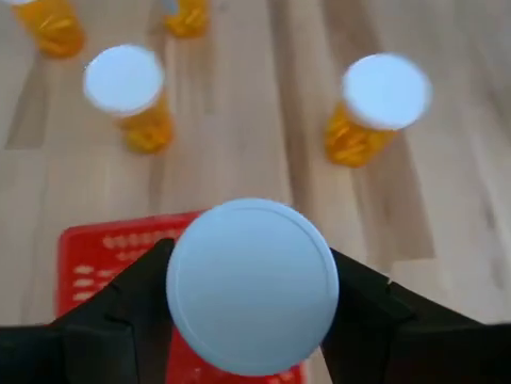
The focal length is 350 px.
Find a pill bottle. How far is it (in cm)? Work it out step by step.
Location: (252, 285)
Opposite edges: (166, 287), (339, 287)
Size in pixels = 339 − 166 = 173 px
Physical size ≈ 3.6 cm
Depth = focal length × physical size / size in pixels = 350 × 3.6 / 173 = 7.3 cm
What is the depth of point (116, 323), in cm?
5.8
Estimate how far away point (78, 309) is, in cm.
6.4
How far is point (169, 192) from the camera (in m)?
0.24
